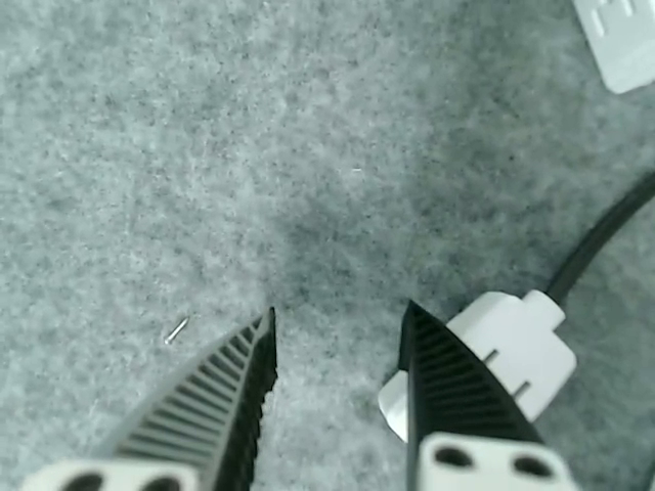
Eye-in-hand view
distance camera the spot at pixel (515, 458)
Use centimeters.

7.5 cm.

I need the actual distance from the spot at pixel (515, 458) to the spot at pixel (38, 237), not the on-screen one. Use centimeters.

13.9 cm.

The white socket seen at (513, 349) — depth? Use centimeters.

12.4 cm.

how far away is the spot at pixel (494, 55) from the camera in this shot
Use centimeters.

13.3 cm.

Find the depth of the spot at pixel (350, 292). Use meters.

0.140 m.

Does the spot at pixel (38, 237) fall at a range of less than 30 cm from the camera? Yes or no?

Yes.

